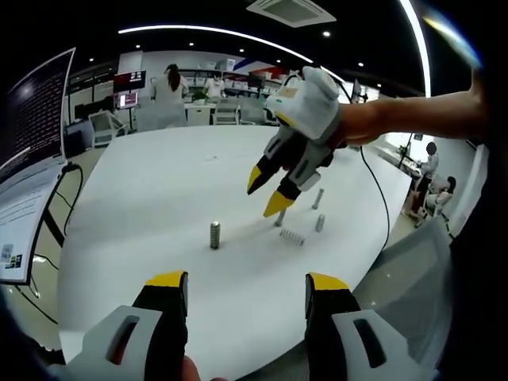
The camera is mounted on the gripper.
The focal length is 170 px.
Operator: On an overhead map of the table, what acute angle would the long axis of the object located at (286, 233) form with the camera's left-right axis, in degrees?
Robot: 29
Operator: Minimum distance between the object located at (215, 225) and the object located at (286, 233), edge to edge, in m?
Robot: 0.125
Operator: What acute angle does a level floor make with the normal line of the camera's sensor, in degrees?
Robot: 32
